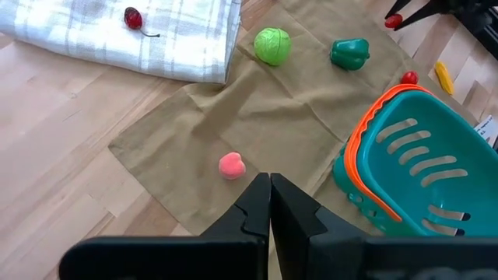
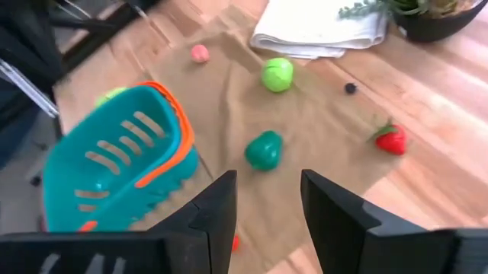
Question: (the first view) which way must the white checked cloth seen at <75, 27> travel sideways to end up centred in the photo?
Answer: Right.

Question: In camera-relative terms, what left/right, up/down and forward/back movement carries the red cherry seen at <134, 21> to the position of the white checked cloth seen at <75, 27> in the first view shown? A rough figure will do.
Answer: 60 millimeters to the left; 13 millimeters down; 15 millimeters back.

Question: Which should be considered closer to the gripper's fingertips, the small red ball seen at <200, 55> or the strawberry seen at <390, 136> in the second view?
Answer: The strawberry.

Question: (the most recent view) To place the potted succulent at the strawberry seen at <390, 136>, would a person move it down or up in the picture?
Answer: Down.

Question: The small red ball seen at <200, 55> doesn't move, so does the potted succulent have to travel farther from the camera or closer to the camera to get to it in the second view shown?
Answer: Farther.

